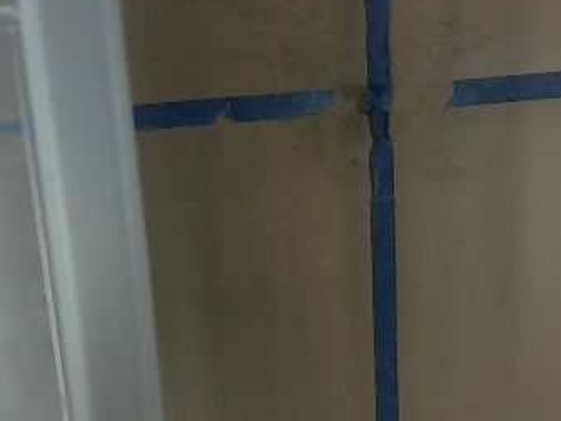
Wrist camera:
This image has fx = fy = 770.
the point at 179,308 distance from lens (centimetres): 32
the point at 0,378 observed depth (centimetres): 32
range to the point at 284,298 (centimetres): 32
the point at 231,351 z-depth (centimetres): 33
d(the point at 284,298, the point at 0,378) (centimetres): 12
